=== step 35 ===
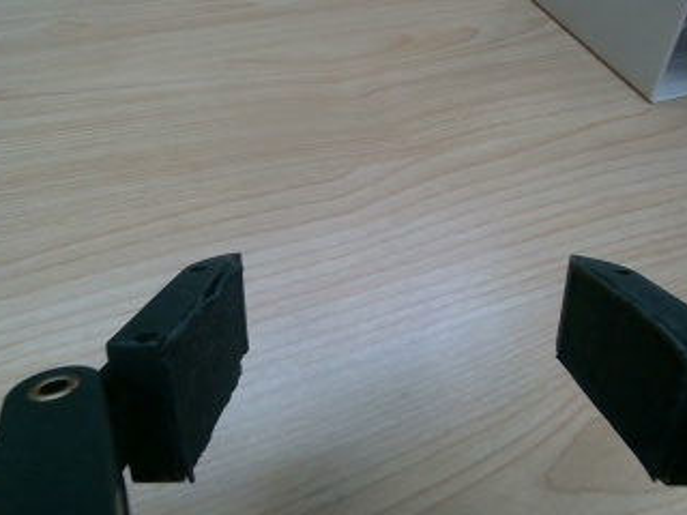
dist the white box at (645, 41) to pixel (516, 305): 16.5 cm
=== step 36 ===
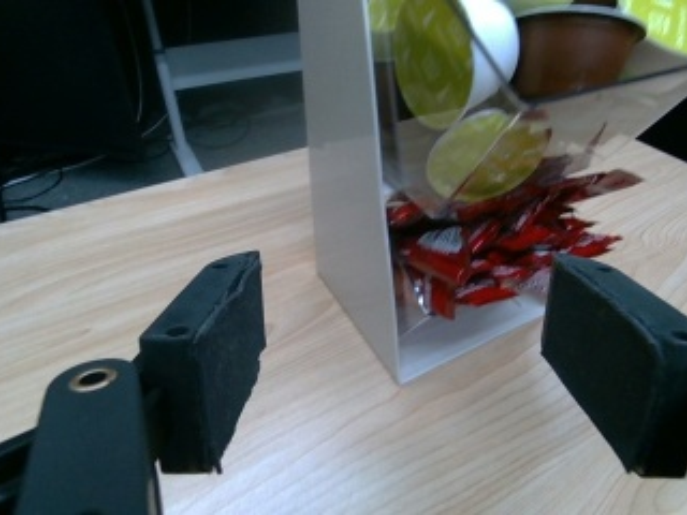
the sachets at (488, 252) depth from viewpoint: 25.5 cm
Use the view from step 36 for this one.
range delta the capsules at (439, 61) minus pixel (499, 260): -7.7 cm
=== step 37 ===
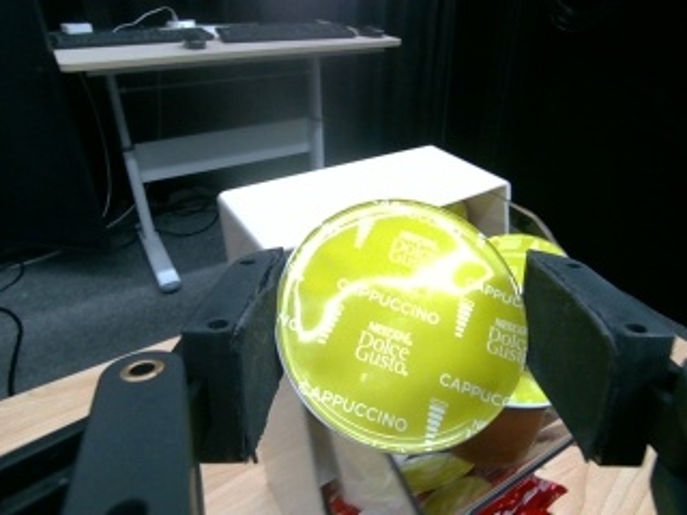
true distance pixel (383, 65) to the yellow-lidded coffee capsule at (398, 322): 222.5 cm
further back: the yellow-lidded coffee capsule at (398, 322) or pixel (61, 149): pixel (61, 149)
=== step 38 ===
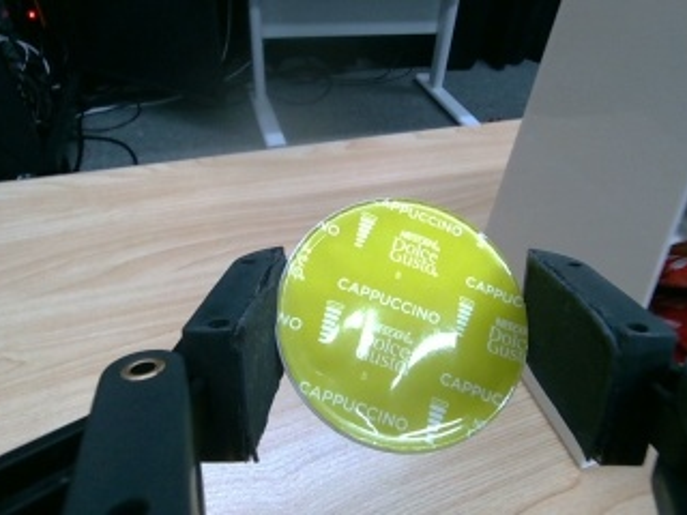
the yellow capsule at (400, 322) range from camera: 8.1 cm
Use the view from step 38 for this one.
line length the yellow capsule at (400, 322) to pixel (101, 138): 172.7 cm
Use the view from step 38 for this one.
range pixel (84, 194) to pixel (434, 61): 184.1 cm
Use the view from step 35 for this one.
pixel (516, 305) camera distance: 15.6 cm
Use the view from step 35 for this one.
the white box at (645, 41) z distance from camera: 22.2 cm
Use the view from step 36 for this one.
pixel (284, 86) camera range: 235.8 cm
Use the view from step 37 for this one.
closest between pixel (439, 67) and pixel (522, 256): pixel (522, 256)
